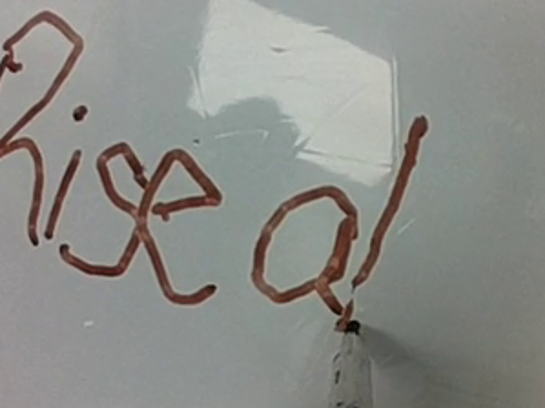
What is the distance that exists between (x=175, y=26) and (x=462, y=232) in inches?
3.15

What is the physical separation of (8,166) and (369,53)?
0.323 feet

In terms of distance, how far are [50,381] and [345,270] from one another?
9.3 cm

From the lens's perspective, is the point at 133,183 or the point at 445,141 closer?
the point at 445,141

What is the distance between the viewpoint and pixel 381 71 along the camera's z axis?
0.430 ft

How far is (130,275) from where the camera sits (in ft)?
0.512

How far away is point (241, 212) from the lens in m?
0.145

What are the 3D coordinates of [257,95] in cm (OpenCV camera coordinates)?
(-0.3, -2.4, 13.9)

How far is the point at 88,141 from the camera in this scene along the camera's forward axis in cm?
15.2

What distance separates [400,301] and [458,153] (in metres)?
0.036

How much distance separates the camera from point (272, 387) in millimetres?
153

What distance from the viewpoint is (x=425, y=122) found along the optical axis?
0.131 meters

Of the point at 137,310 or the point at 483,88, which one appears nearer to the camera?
the point at 483,88

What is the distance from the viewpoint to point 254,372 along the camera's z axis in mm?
153

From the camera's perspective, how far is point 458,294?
13.7 cm

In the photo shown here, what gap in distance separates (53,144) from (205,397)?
75 mm

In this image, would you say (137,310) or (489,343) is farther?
(137,310)

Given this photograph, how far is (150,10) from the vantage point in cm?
14.1

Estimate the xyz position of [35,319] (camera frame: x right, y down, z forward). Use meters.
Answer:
(-0.067, 0.032, 0.167)

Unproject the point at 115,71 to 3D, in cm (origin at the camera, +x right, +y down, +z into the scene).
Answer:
(-3.8, -3.1, 14.6)
